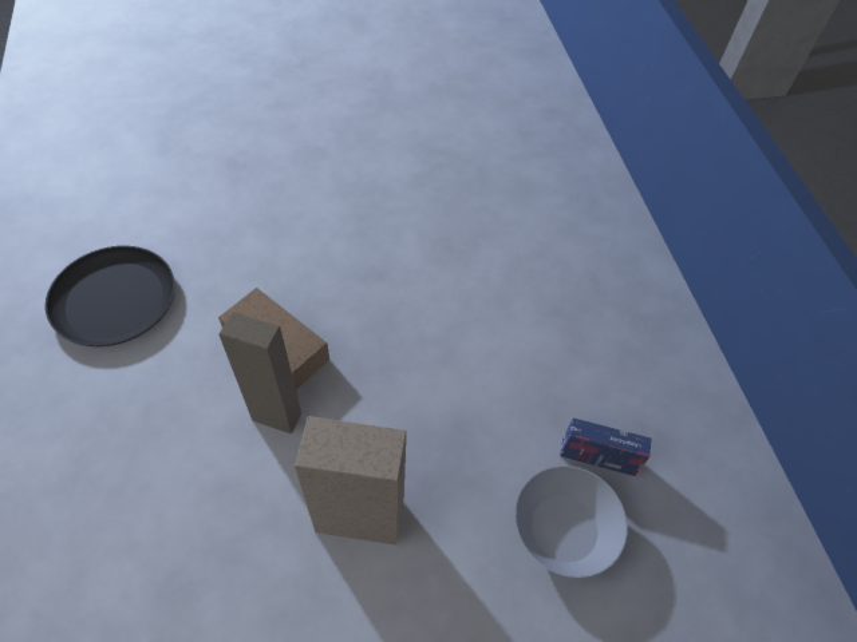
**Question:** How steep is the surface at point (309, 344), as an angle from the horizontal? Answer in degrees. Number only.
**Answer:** 0

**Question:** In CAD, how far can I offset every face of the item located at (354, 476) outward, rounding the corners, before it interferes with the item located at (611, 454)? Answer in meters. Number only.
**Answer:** 0.17

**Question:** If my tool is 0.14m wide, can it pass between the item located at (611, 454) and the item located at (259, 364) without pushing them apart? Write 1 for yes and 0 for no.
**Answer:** 1

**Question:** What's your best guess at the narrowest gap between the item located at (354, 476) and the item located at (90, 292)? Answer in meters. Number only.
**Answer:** 0.28

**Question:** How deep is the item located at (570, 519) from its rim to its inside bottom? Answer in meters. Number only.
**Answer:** 0.03

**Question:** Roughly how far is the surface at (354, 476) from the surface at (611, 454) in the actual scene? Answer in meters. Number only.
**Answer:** 0.29

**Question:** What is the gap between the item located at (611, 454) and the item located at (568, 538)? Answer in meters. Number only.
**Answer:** 0.02

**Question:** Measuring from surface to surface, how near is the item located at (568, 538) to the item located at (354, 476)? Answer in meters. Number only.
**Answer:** 0.11

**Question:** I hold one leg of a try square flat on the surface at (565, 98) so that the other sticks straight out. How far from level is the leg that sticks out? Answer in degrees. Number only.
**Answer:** 90

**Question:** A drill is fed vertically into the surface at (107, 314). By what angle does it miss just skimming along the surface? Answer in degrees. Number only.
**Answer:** 90

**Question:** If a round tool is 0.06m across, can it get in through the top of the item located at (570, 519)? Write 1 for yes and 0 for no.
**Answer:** 1

